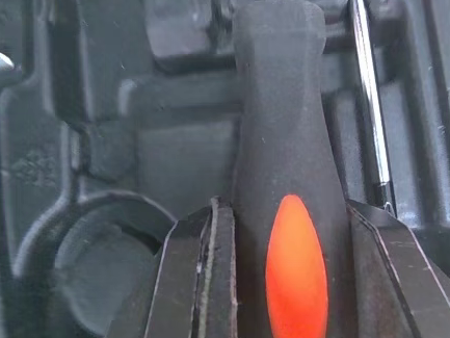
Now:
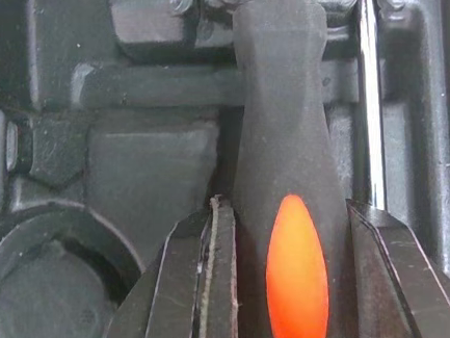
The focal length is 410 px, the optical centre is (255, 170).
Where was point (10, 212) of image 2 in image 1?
[77, 204]
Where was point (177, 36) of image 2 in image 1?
[201, 47]
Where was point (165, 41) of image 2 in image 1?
[192, 51]
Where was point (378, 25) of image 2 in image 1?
[369, 18]
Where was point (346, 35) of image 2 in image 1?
[343, 30]
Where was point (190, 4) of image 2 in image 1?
[210, 19]
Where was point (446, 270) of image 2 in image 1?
[447, 219]
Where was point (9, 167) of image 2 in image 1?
[74, 167]
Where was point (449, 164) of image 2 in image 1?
[441, 126]
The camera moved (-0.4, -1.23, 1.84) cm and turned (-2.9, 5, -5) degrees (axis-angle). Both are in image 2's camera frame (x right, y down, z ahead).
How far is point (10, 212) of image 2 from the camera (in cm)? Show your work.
Match in image 1: (77, 204)
Lens distortion: small
With the camera's turn undone = (77, 204) rotated by (2.9, -5, 5) degrees = (32, 166)
Shift in y = 166 - 212 = -46 px
Pixels from centre = 166 - 170 = -4 px
Depth = (focal length × move down - pixels from centre × move ahead) / shift = (410 × (-1.23) - (-4) × 1.84) / (-46) = (-504.3 - (-7.36)) / (-46) = -496.94 / (-46) = 10.8 cm
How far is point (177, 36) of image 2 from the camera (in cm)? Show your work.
Match in image 1: (201, 47)
Lens distortion: small
With the camera's turn undone = (201, 47) rotated by (2.9, -5, 5) degrees = (175, 16)
Shift in y = 16 - 36 = -20 px
Pixels from centre = 16 - 170 = -154 px
Depth = (focal length × move down - pixels from centre × move ahead) / shift = (410 × (-1.23) - (-154) × 1.84) / (-20) = (-504.3 - (-283.36)) / (-20) = -220.94 / (-20) = 11.0 cm
